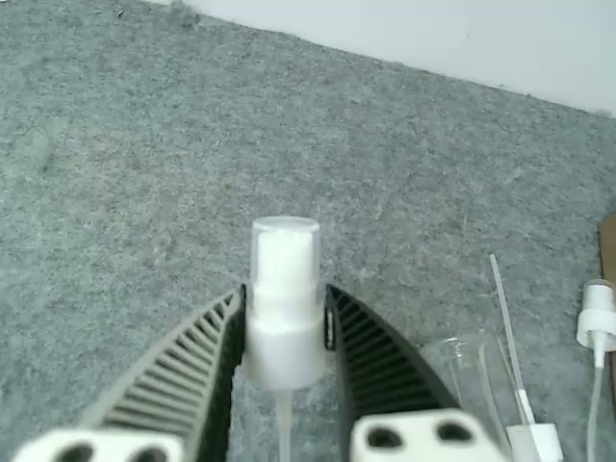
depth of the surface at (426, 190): 33.1 cm.
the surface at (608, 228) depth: 31.6 cm.
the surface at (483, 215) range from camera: 32.4 cm.
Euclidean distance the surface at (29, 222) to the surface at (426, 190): 27.4 cm.
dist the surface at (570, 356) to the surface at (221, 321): 24.6 cm.
